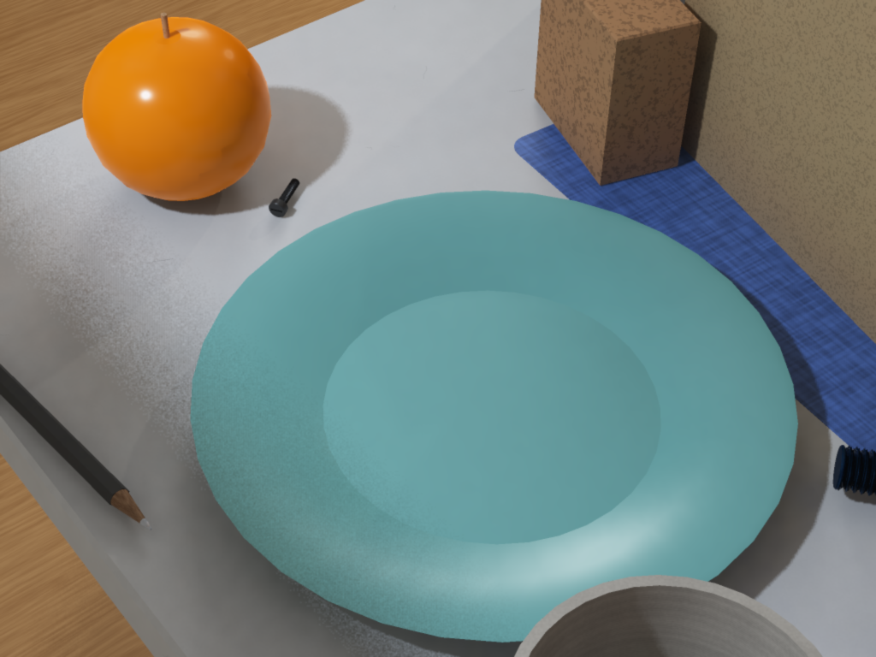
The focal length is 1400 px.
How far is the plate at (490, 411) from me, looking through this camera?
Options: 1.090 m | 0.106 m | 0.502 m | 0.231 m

0.502 m

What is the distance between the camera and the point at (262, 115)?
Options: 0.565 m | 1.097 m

0.565 m

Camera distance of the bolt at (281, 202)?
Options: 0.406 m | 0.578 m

0.578 m

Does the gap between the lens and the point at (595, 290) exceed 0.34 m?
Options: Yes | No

Yes

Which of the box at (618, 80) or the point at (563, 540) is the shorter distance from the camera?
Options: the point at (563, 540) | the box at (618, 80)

the point at (563, 540)

